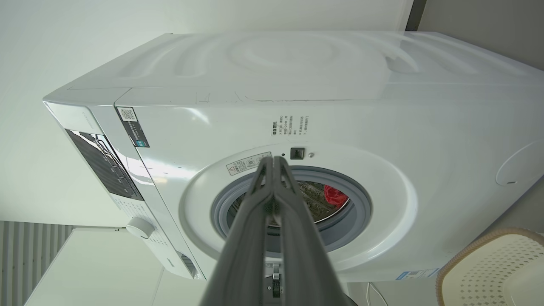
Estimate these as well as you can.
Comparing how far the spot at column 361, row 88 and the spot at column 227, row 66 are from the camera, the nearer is the spot at column 361, row 88.
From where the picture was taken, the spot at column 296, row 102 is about 26 cm away.
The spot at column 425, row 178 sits 35 cm from the camera.
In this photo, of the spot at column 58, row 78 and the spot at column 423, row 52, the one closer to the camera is the spot at column 423, row 52.
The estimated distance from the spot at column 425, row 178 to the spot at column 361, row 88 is 20 cm.
